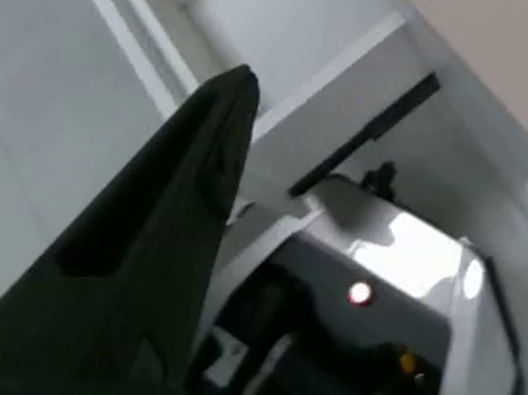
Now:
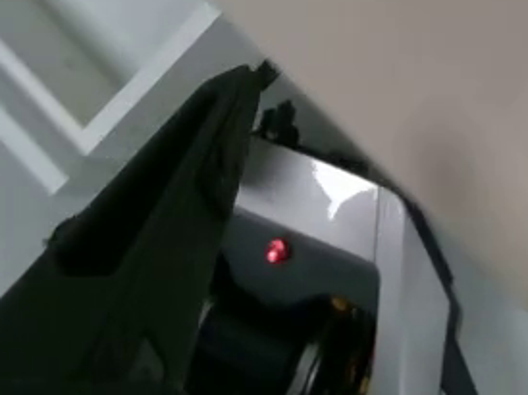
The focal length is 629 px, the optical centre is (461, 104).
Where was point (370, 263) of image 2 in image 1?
[445, 318]
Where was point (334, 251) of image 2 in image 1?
[412, 302]
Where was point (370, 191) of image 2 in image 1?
[455, 250]
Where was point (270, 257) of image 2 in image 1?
[352, 300]
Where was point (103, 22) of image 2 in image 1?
[255, 66]
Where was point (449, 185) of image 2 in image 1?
out of view
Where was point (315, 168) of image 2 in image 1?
[406, 223]
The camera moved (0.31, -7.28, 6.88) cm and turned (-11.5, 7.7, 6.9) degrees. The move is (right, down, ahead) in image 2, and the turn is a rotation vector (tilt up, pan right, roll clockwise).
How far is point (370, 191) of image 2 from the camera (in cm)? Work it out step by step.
In image 1: (455, 250)
Lens distortion: small
Corrected for the turn = (455, 250) rotated by (11.5, -7.7, -6.9) degrees = (381, 127)
Shift in y = 127 - 191 = -64 px
Pixels from centre = 127 - 104 = 23 px
Depth = (focal length · move down - pixels from centre · move ahead) / shift = (629 · (-7.28) - 23 · 6.88) / (-64) = (-4579.12 - 158.24) / (-64) = -4737.36 / (-64) = 74.0 cm
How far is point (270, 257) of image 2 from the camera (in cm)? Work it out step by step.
In image 1: (352, 300)
Lens distortion: small
Corrected for the turn = (352, 300) rotated by (11.5, -7.7, -6.9) degrees = (286, 188)
Shift in y = 188 - 257 = -69 px
Pixels from centre = 188 - 104 = 84 px
Depth = (focal length · move down - pixels from centre · move ahead) / shift = (629 · (-7.28) - 84 · 6.88) / (-69) = (-4579.12 - 577.92) / (-69) = -5157.04 / (-69) = 74.7 cm
